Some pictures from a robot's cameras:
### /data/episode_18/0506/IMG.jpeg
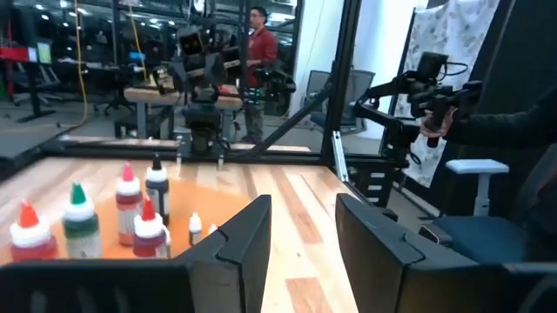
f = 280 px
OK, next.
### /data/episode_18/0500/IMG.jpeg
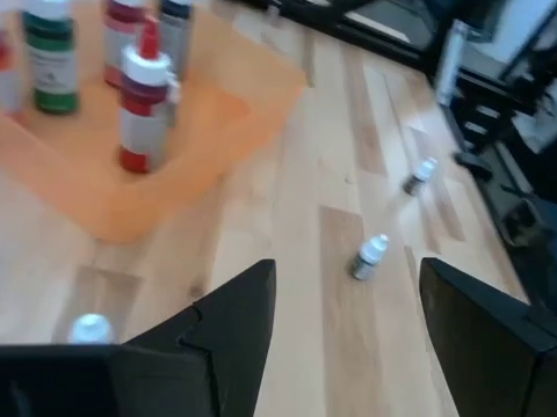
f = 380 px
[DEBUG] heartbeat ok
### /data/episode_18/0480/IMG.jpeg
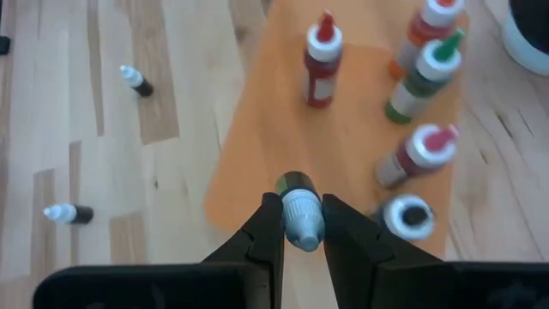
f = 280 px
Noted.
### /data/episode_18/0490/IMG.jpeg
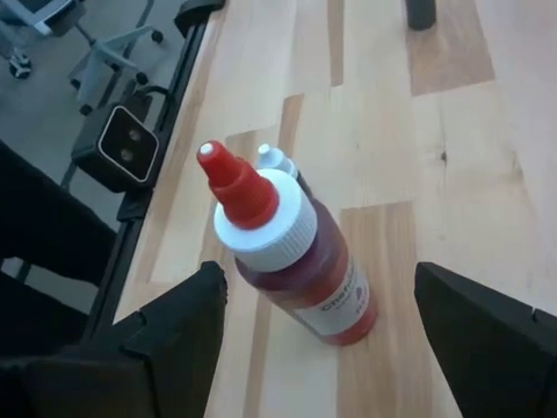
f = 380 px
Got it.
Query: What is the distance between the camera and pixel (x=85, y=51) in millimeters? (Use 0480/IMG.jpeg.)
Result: 368
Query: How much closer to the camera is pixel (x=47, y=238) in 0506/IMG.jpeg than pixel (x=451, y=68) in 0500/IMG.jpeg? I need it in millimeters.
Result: 383
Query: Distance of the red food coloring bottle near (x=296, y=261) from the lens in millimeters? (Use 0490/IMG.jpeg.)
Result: 109
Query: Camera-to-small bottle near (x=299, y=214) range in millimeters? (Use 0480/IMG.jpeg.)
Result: 96
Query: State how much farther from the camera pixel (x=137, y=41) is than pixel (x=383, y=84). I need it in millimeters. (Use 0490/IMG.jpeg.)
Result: 2200
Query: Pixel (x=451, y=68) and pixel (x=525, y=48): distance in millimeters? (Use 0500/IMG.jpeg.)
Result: 3049
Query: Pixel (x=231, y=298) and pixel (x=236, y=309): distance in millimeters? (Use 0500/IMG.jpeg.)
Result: 5
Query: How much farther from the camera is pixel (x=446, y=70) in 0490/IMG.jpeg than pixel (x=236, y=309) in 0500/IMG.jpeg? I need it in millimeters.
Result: 156
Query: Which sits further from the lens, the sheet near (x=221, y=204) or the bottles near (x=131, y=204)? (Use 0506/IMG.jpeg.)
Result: sheet
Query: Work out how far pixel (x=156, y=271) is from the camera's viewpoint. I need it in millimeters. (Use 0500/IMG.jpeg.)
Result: 273
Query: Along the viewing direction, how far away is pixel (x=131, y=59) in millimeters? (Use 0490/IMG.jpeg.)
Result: 2339
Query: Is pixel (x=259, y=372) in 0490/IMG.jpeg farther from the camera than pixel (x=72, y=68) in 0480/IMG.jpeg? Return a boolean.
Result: false
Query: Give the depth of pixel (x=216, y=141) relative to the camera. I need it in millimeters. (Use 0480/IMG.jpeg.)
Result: 315
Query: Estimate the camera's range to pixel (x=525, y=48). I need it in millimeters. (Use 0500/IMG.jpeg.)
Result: 2921
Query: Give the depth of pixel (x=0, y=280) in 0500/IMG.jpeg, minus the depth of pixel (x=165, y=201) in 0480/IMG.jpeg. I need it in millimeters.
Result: -60
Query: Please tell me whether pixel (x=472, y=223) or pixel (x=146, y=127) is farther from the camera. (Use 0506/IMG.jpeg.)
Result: pixel (x=146, y=127)
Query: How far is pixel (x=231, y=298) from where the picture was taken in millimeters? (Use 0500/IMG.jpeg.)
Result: 80
